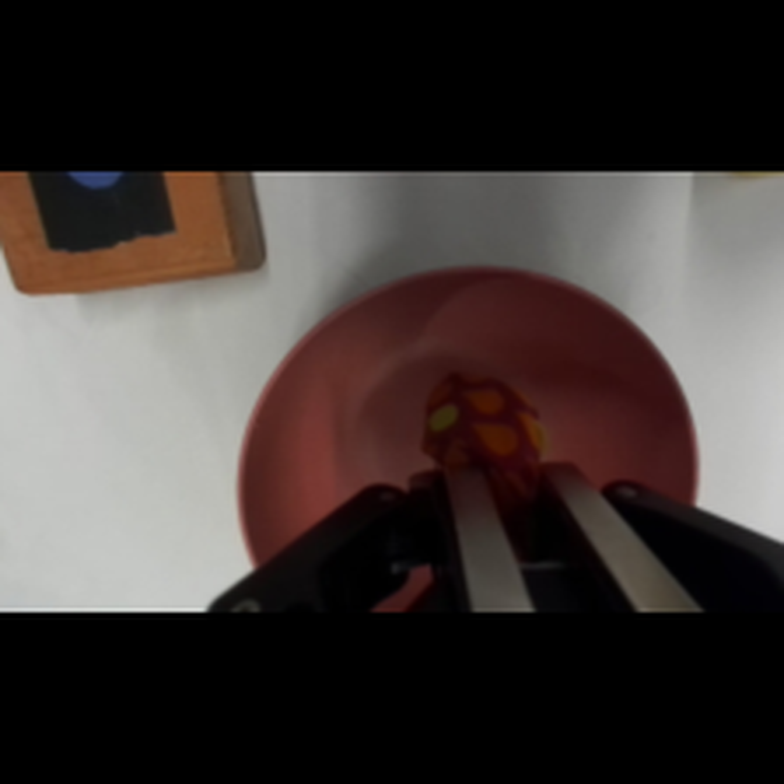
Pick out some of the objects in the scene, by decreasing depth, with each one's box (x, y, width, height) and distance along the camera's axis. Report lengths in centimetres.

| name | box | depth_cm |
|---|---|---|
| red bowl | [238, 270, 458, 294] | 20.7 |
| brown wooden block | [0, 172, 266, 122] | 15.8 |

